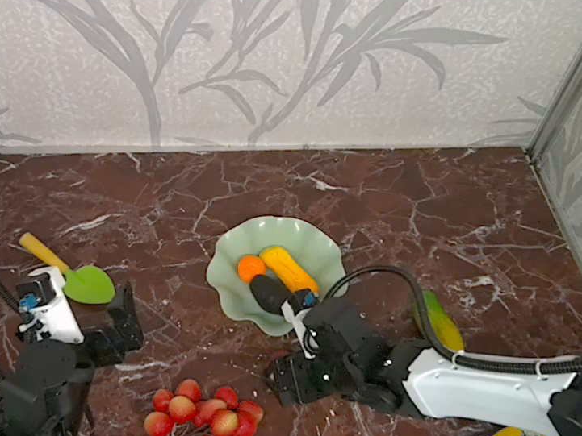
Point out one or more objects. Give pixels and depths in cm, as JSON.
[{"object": "red fake cherry bunch", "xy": [220, 431], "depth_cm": 78.3}]
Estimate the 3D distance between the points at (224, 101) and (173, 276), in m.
0.372
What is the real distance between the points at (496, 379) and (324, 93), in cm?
74.3
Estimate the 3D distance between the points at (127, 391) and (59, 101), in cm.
59.0
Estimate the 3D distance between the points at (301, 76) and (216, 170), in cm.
25.0
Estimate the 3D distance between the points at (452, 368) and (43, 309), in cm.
43.3
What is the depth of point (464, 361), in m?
0.587
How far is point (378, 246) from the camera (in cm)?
109.2
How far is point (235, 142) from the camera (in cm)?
126.8
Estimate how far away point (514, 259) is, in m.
1.076
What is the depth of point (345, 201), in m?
1.166
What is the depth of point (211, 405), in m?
0.836
